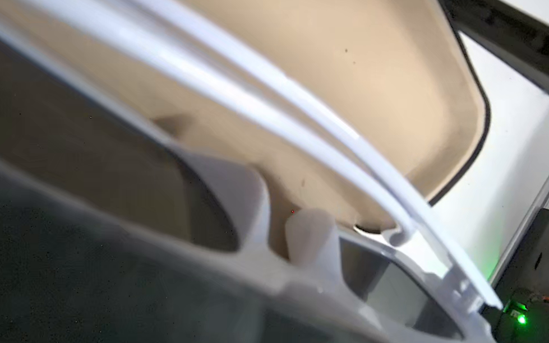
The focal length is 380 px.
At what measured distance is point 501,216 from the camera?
24.5 cm

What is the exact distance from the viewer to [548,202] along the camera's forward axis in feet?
0.974

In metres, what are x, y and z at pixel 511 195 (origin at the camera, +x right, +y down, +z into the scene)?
(0.161, 0.014, 0.250)

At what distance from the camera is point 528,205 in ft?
0.907

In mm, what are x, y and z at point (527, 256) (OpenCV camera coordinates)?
(179, 55, 265)

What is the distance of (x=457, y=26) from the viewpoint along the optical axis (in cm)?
9.2

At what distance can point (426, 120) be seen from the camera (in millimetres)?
120

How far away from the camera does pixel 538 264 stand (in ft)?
0.909

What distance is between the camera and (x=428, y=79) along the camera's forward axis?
0.107m

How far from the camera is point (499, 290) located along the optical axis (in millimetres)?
255

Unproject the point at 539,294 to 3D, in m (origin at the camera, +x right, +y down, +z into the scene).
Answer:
(0.197, 0.084, 0.280)

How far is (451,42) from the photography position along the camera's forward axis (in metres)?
0.097
